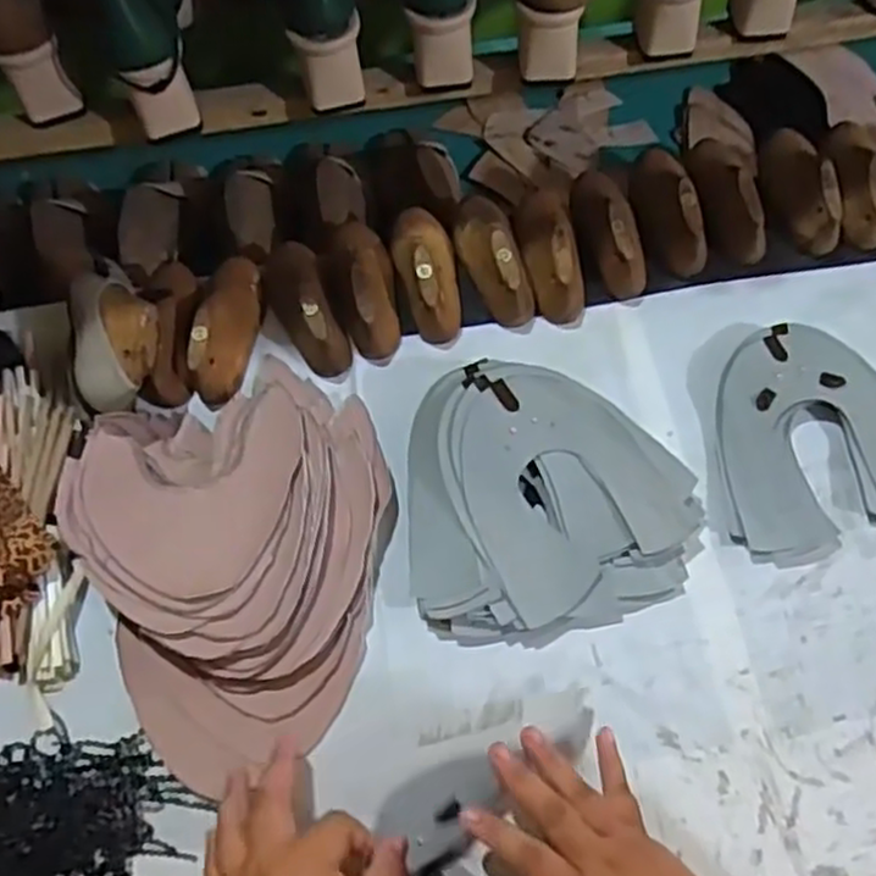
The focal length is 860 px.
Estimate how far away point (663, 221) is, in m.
0.717
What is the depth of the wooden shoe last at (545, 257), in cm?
73.0
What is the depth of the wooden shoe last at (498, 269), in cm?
72.9
